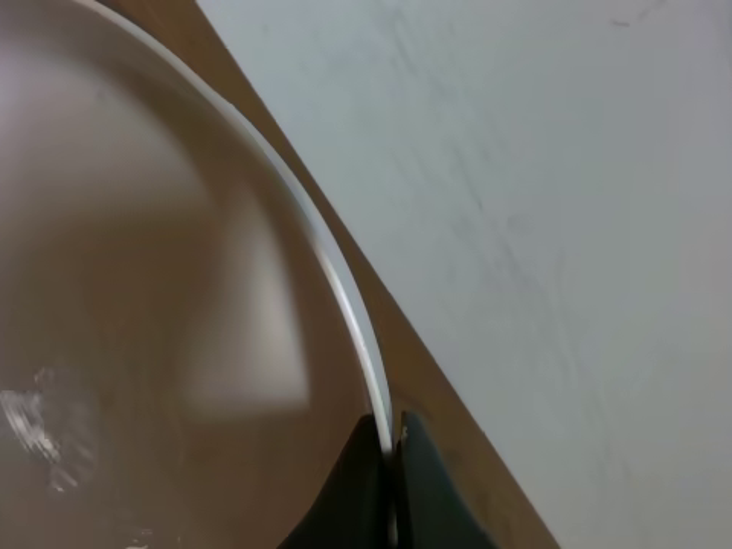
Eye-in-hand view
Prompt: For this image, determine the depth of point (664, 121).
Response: It's 36.7 centimetres away.

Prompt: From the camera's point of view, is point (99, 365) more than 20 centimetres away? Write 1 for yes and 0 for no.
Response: 0

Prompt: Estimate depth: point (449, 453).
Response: 60.3 centimetres, roughly.

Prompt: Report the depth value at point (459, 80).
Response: Close to 39.6 centimetres.

